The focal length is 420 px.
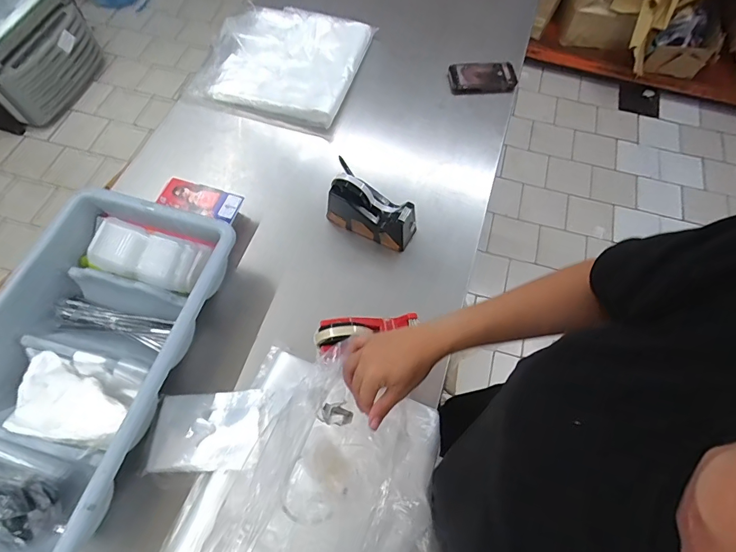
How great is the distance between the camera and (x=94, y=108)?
2.117 meters

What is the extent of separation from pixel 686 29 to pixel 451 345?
2.143m

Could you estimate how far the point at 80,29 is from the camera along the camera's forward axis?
209.9 cm

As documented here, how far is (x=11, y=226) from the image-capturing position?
5.959 ft

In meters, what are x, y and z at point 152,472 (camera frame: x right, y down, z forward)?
(-0.293, 0.268, 0.587)

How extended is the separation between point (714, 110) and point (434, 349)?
7.669 ft

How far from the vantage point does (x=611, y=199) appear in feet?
5.988

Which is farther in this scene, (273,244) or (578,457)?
(273,244)

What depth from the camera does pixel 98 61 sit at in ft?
7.227

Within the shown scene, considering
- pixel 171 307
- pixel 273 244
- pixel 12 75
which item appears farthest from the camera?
pixel 12 75

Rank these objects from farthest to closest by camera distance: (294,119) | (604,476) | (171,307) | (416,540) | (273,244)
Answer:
1. (294,119)
2. (273,244)
3. (171,307)
4. (416,540)
5. (604,476)

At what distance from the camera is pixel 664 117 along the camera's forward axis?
1967 mm

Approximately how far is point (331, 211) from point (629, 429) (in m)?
0.616

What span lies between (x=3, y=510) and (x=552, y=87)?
7.655ft

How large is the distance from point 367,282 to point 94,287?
0.461 m

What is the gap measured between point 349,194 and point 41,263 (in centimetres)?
50.0

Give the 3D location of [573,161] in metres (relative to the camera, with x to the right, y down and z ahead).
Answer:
(0.941, -0.524, 1.879)

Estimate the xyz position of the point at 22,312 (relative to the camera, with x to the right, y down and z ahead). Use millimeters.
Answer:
(-527, 55, 668)

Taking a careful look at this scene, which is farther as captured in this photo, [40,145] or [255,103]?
[40,145]

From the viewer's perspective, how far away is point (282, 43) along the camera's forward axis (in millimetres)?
1014

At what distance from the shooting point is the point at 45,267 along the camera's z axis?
2.271ft

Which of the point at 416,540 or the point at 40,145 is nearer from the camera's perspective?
the point at 416,540

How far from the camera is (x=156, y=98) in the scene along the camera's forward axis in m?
2.070
